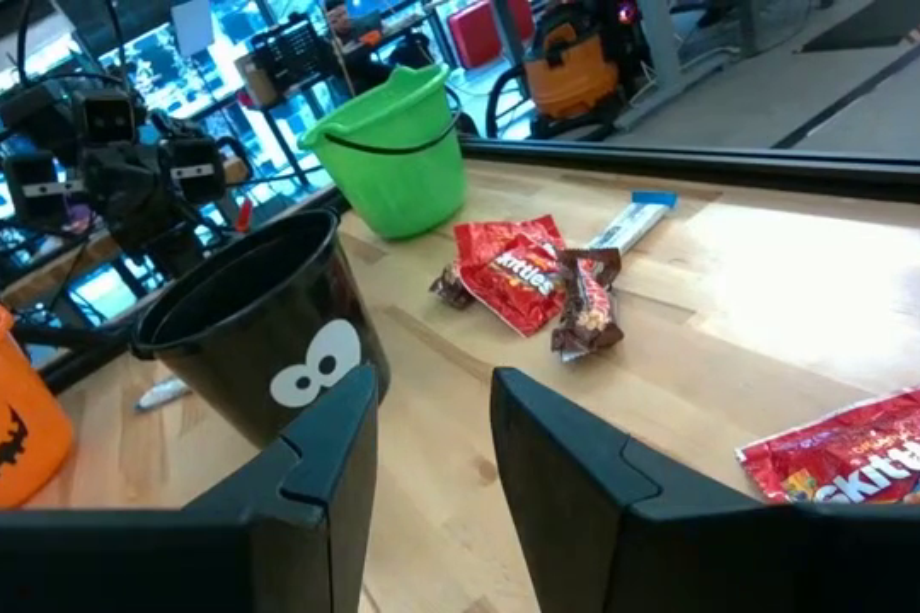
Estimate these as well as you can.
finger-to-red candy bag at (862, 457) gap ... 17.7 cm
finger-to-black cup gap ... 20.8 cm
